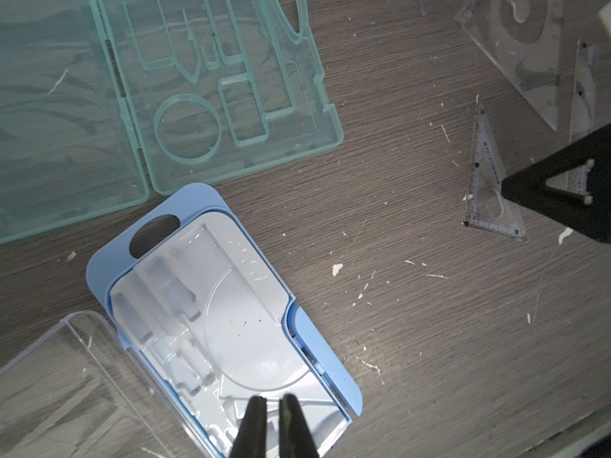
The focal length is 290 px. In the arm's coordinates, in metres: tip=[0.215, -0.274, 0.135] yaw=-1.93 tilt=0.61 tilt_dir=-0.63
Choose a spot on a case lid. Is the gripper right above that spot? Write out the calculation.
Case lid: at (69, 426)
Going straight down, the gripper lands at: (236, 349)
Gap right in the image ≈ -0.109 m
Gap up in the image ≈ -0.045 m
Image right, in the arm's axes = (cos(yaw), sin(yaw)) = (cos(-1.93), sin(-1.93)) = (-0.352, -0.936)
Image up, in the arm's axes = (-sin(yaw), cos(yaw)) = (0.936, -0.352)
Move = gap right · image right + gap up · image up = -0.109 · (-0.352, -0.936) + (-0.045) · (0.936, -0.352) = (-0.004, 0.118) m
Target = tip + move = (0.215, -0.274) + (-0.004, 0.118) = (0.211, -0.156) m
Length of the move = √((-0.004)² + 0.118²) = 0.118 m
Lined up (within 0.02 m)? 0.118 ≥ 0.02, so no
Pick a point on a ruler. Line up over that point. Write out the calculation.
Ruler: at (491, 214)
Going straight down, the gripper lands at: (236, 349)
Gap right in the image ≈ 0.230 m
Gap up in the image ≈ 0.099 m
Image right, in the arm's axes = (cos(yaw), sin(yaw)) = (cos(-1.93), sin(-1.93)) = (-0.352, -0.936)
Image up, in the arm's axes = (-sin(yaw), cos(yaw)) = (0.936, -0.352)
Move = gap right · image right + gap up · image up = 0.230 · (-0.352, -0.936) + 0.099 · (0.936, -0.352) = (0.012, -0.250) m
Target = tip + move = (0.215, -0.274) + (0.012, -0.250) = (0.227, -0.524) m
Length of the move = √(0.012² + (-0.250)²) = 0.250 m
Lined up already (within 0.02 m)? 0.250 ≥ 0.02, so no
